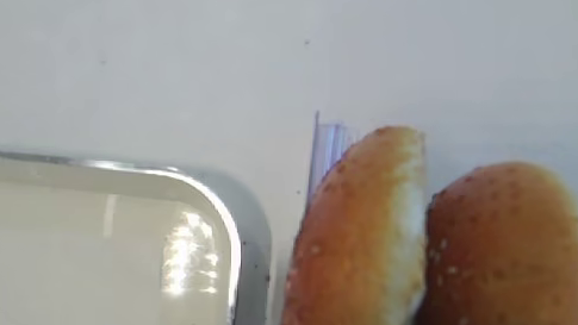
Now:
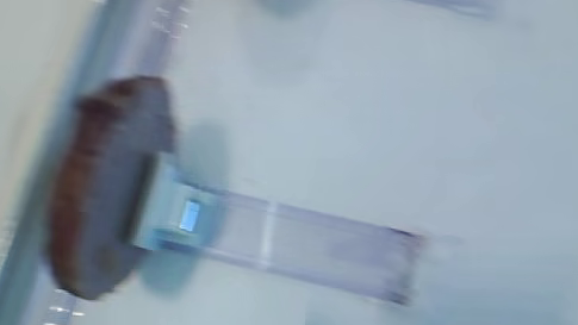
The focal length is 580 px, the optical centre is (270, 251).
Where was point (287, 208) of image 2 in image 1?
out of view
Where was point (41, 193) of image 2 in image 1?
out of view
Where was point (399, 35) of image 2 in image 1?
out of view
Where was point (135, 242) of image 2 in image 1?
out of view
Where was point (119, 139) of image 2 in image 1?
out of view
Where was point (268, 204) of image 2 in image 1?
out of view
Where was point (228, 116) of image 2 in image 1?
out of view
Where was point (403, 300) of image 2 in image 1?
out of view
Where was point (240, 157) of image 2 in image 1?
out of view
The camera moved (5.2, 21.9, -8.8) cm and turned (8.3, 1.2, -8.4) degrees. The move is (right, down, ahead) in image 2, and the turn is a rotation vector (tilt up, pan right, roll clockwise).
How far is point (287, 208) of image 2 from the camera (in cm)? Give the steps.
Match in image 1: out of view, so can't triangulate
Depth by eye ≈ 27.5 cm
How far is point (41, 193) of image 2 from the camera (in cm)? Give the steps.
Match in image 1: out of view, so can't triangulate
Depth by eye ≈ 28.6 cm
